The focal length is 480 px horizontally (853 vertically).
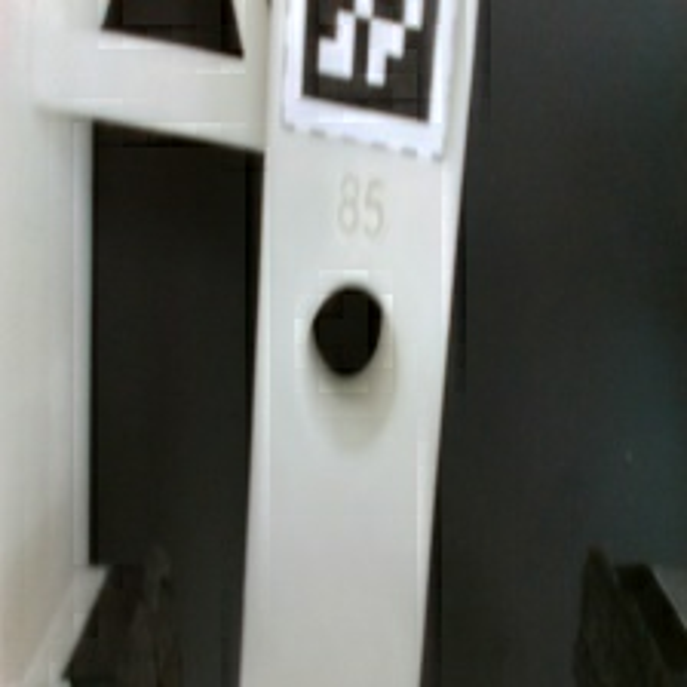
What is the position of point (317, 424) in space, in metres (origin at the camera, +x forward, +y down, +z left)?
(0.078, 0.008, 0.005)

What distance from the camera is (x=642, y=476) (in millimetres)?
112

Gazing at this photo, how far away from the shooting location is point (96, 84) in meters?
0.081

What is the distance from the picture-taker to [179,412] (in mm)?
109

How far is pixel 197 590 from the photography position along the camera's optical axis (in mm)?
113

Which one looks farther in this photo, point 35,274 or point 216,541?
point 216,541

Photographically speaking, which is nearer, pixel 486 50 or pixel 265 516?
pixel 265 516

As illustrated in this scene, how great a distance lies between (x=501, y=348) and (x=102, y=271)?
88 millimetres

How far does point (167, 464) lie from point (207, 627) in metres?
0.024

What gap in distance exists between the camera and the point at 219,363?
10.8 centimetres

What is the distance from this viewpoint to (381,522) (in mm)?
80

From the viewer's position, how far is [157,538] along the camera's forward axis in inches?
4.41

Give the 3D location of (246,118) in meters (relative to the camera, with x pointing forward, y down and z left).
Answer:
(0.080, -0.020, 0.017)

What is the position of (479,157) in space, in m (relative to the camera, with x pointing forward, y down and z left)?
(0.104, -0.022, -0.028)

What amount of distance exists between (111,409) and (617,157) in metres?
0.115

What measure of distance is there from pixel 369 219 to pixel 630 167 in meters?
0.065

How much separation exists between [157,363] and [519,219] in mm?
81

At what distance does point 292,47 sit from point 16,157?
48 mm

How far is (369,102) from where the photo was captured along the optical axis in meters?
0.073

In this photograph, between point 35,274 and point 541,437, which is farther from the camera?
point 541,437

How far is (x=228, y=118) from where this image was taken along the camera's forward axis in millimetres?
80
